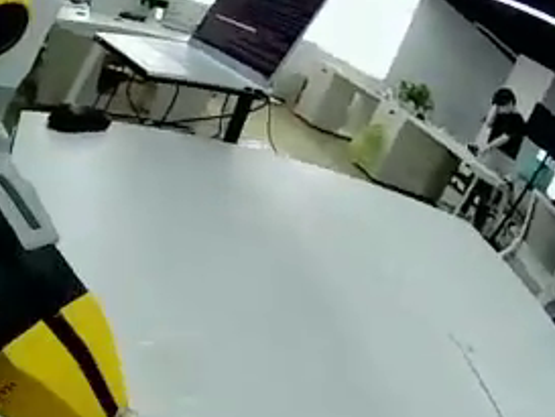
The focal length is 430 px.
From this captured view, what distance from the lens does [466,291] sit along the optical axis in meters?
0.76

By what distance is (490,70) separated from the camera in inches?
226.30

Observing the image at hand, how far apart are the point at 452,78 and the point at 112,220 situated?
6.17 metres

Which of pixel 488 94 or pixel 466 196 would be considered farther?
pixel 488 94

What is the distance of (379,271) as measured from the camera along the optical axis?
62.4 centimetres

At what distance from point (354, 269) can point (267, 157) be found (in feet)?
1.07

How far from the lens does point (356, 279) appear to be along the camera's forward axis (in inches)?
22.35

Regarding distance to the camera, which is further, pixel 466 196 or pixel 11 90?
pixel 466 196

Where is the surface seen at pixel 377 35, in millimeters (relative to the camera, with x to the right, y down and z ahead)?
(1335, -2225, 5079)

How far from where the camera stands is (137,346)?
12.04 inches

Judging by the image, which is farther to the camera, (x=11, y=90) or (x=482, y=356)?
(x=482, y=356)

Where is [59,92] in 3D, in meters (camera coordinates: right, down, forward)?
(-1.197, -0.747, 2.242)

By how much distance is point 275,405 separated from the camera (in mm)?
319

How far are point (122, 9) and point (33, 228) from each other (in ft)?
8.77

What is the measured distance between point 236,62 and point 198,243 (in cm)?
55.9

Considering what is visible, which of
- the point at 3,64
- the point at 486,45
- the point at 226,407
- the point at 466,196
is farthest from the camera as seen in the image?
the point at 486,45

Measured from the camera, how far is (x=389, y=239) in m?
0.77

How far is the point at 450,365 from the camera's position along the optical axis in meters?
0.51

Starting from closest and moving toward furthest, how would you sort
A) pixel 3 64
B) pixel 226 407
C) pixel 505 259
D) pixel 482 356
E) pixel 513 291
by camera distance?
pixel 3 64, pixel 226 407, pixel 482 356, pixel 513 291, pixel 505 259

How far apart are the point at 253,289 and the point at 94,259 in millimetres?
164

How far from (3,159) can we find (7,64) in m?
0.04

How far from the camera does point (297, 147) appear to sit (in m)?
3.95

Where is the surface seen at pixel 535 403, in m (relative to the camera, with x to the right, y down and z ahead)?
(0.437, 0.264, 0.555)
